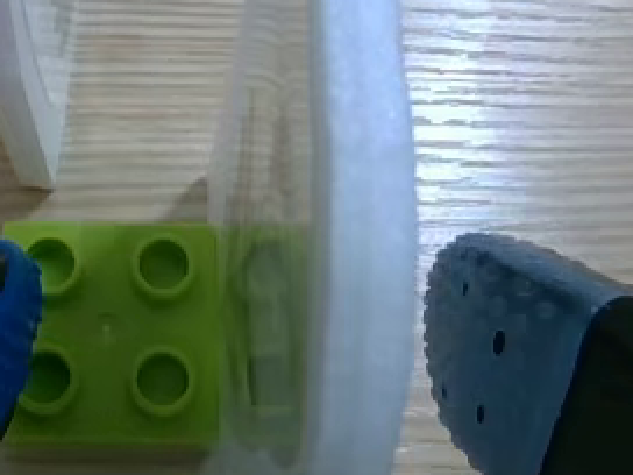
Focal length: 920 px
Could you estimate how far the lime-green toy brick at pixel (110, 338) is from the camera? 13.2 cm
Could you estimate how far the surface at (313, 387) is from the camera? 7.3 cm
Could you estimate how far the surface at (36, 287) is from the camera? 12.6 cm
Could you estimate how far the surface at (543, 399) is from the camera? 11.4 cm
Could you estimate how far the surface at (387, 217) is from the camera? 7.1 cm
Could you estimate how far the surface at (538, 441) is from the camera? 11.6 cm
